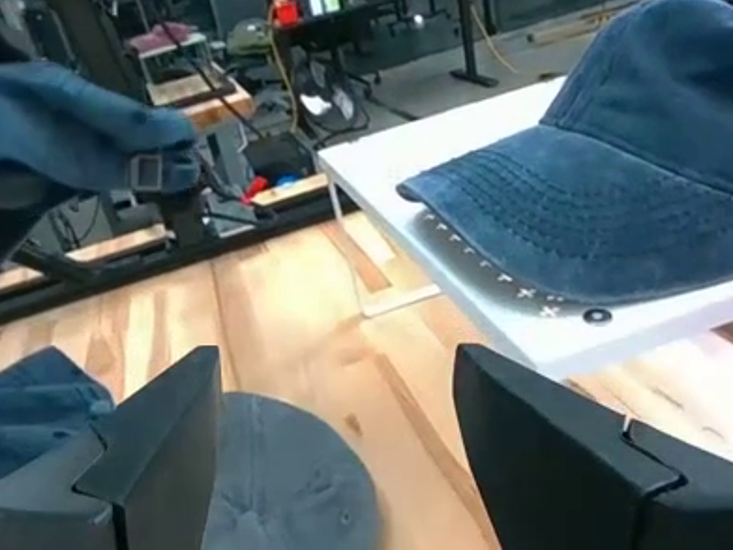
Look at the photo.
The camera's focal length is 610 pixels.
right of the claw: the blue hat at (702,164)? yes
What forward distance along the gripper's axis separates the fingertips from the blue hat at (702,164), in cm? Looks like 12.7cm.
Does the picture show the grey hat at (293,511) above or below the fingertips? The grey hat at (293,511) appears below the fingertips in the picture.
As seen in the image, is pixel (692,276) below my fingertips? No.
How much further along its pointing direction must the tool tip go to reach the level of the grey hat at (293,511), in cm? Around 16.8cm to go.
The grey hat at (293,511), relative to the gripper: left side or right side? Left, no doubt.
